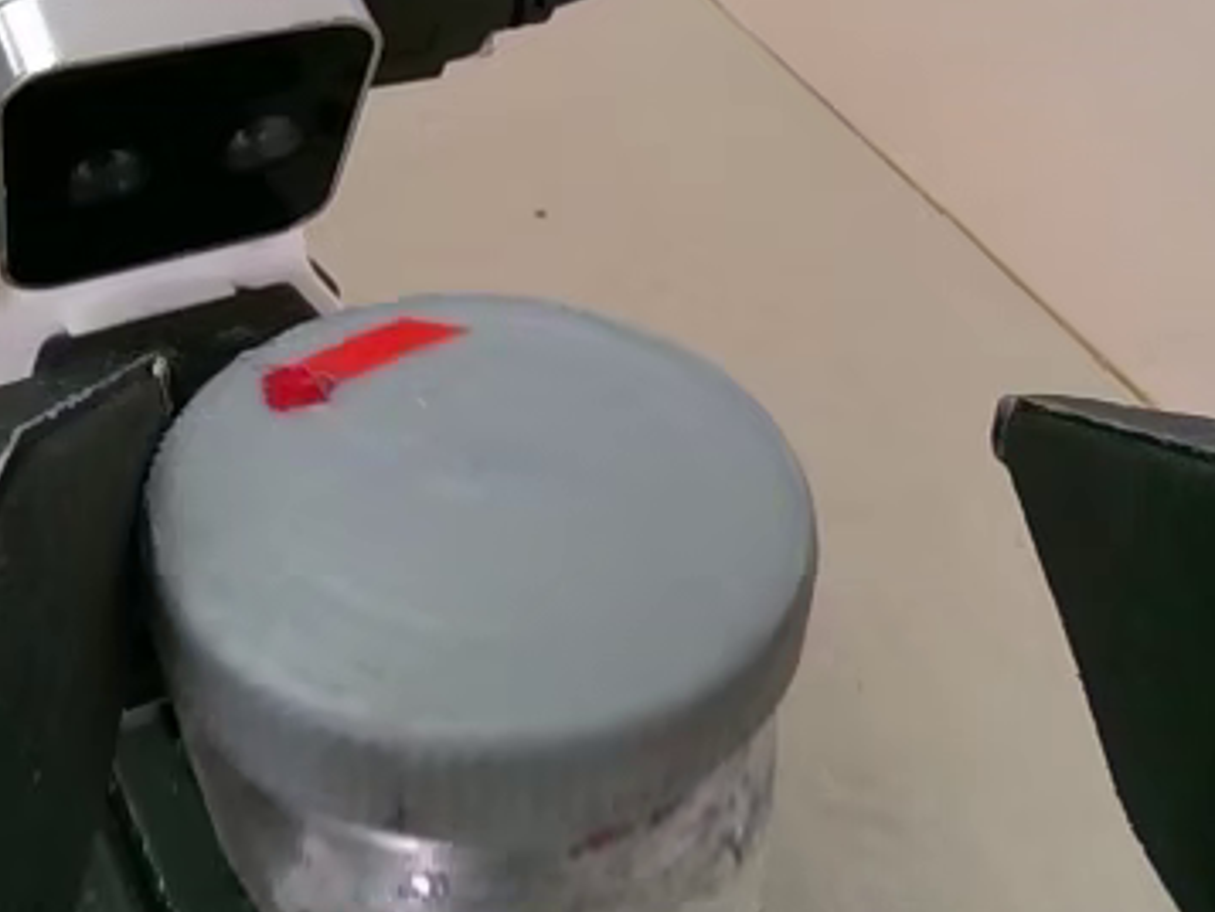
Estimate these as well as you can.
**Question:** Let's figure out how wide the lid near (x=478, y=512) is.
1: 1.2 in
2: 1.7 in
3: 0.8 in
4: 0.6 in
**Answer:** 2

